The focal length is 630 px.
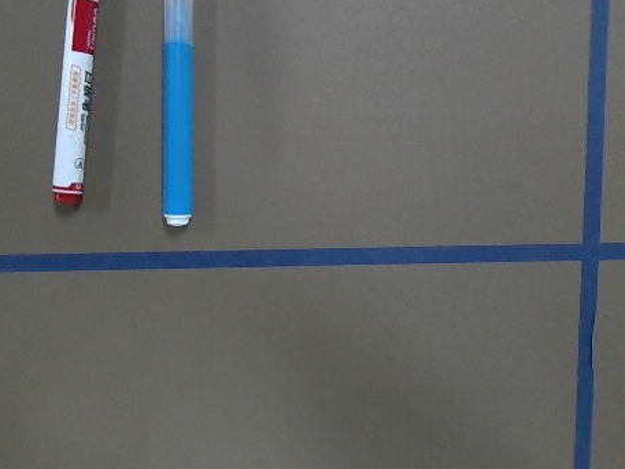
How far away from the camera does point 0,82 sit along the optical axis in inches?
13.55

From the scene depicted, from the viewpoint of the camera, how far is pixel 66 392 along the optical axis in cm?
36.0

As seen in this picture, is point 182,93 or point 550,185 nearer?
point 182,93

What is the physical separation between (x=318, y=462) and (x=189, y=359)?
0.097 metres

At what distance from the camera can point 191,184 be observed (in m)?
0.346

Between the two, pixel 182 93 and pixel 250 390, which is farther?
pixel 250 390

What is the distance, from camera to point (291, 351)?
365mm

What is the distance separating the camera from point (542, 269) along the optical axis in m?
0.368

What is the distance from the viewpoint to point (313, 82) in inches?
13.86

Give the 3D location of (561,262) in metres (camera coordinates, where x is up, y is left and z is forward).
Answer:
(-0.016, -0.144, 0.368)

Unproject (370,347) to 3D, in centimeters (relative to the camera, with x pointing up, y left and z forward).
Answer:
(-6.6, -3.4, 36.7)

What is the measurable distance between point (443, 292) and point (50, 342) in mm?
227

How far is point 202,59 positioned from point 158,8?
0.036 metres

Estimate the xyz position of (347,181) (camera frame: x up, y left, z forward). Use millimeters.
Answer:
(30, -20, 358)

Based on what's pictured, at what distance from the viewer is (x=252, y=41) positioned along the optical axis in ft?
1.143

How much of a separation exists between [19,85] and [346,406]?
257 millimetres

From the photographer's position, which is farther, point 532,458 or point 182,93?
point 532,458

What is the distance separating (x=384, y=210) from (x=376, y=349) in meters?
0.080

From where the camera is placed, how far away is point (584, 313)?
37.2 cm

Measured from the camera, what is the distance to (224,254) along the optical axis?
358 mm

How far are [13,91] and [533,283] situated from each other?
12.30 inches
